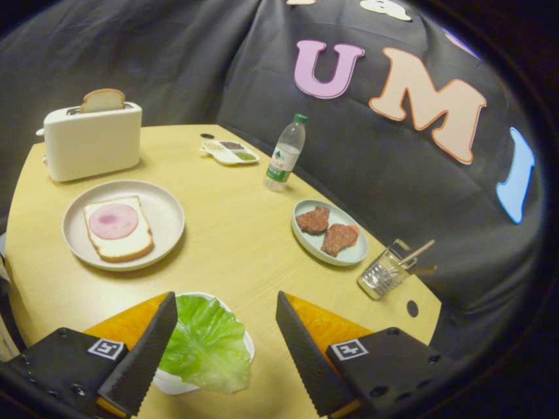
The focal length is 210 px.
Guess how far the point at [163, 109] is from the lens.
0.780 metres

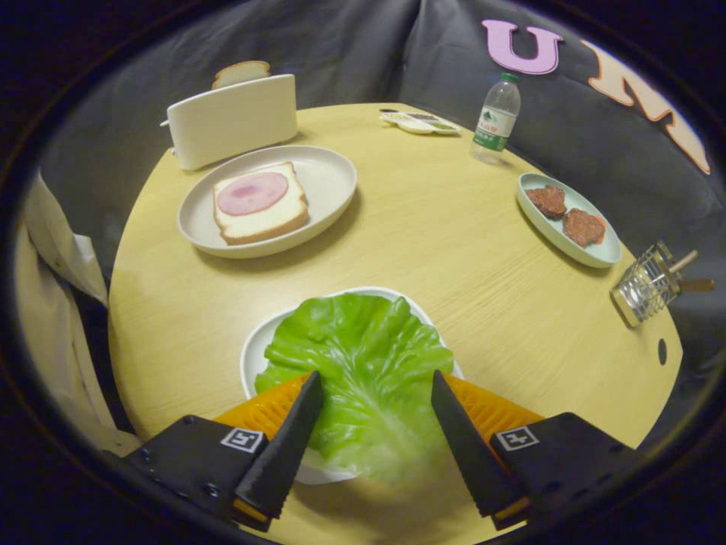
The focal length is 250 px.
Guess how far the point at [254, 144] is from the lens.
0.338 metres

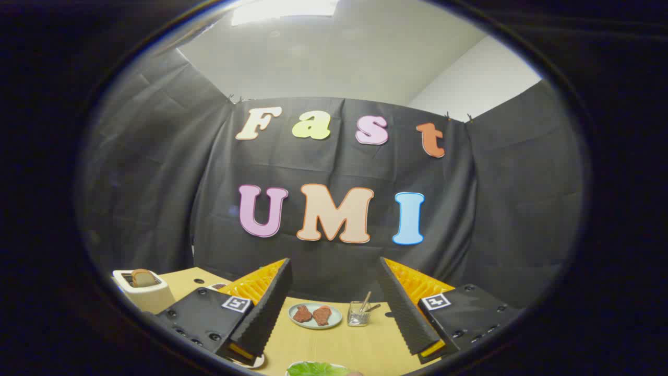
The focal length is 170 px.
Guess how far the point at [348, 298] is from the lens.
0.722 metres

